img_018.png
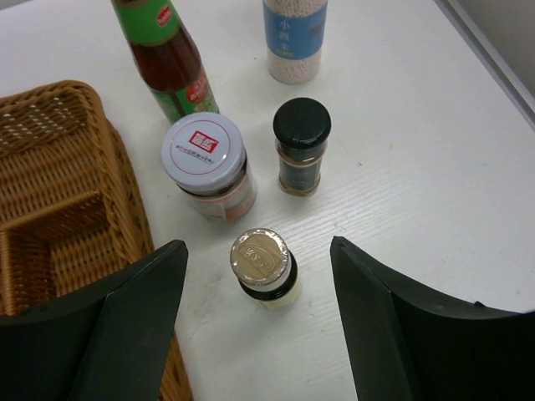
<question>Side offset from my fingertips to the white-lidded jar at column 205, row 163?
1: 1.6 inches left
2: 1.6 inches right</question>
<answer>1: 1.6 inches left</answer>
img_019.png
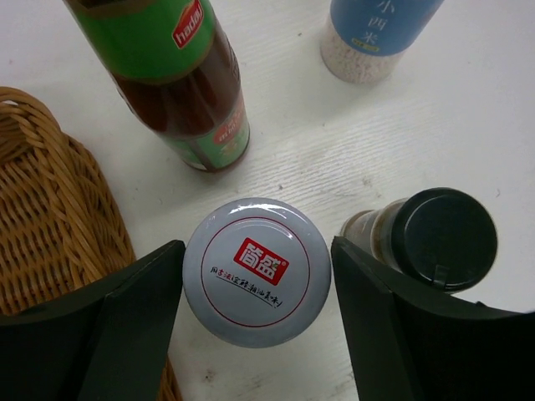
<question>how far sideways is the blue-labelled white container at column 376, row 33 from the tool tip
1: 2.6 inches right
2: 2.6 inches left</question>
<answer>1: 2.6 inches right</answer>
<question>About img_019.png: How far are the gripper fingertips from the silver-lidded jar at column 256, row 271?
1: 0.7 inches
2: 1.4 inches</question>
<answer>1: 0.7 inches</answer>
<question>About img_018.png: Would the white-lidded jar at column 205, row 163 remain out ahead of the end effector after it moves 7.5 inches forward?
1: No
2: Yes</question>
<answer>1: No</answer>
